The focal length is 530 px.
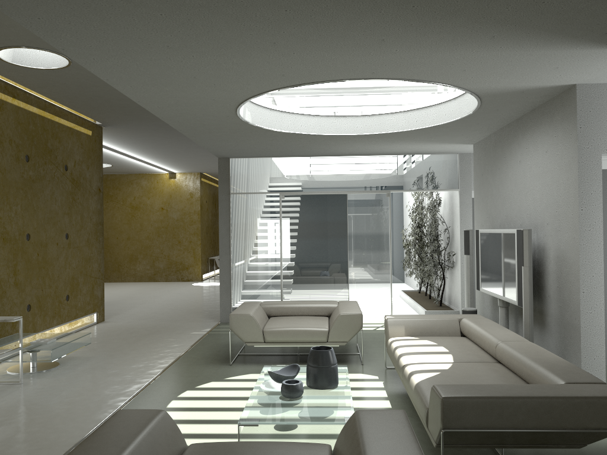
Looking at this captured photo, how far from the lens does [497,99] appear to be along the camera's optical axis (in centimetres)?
497

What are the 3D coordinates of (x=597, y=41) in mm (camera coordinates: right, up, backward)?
(1940, 1225, -3465)

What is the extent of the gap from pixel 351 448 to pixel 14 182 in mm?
5738

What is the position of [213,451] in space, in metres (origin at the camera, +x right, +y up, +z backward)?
(-0.43, -1.08, -2.52)

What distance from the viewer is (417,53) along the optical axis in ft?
11.9

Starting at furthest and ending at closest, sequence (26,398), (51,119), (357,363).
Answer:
1. (51,119)
2. (357,363)
3. (26,398)

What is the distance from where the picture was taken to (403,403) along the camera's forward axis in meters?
4.48

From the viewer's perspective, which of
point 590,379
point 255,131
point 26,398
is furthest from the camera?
point 255,131

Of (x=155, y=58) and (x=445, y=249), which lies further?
(x=445, y=249)

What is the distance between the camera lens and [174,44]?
3.41 metres

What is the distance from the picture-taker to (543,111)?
514cm

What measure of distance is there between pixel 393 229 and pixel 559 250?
9735 millimetres

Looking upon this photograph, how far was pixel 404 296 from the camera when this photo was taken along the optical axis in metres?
10.8

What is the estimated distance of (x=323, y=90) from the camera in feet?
18.4

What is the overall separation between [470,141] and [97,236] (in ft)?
19.8

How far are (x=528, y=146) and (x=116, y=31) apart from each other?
4.24m

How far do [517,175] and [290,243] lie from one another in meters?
3.79

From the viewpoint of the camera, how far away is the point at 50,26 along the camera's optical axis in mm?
3083

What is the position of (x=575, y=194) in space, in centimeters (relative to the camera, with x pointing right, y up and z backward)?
(234, 28, -451)

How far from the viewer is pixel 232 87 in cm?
443

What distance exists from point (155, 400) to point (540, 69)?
13.8 feet

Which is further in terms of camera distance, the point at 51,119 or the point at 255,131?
the point at 51,119

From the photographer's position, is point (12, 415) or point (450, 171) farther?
point (450, 171)
